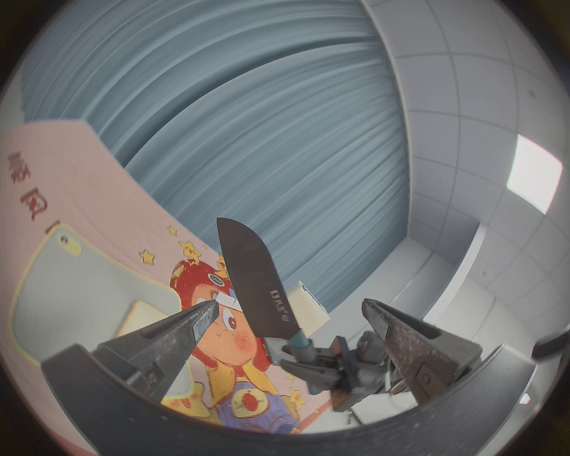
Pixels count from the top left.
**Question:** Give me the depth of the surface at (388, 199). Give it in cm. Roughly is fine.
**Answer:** 171 cm

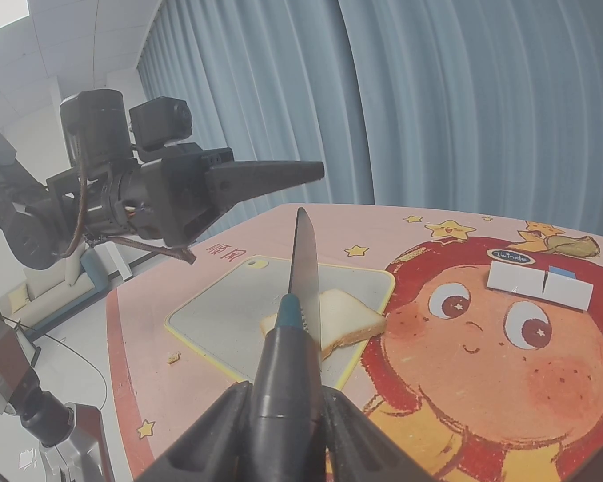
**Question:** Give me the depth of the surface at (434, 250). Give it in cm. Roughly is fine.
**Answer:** 31 cm

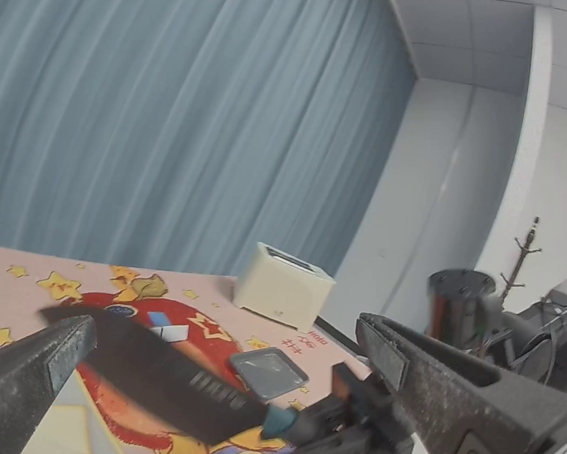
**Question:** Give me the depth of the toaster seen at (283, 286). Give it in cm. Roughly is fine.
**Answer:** 74 cm

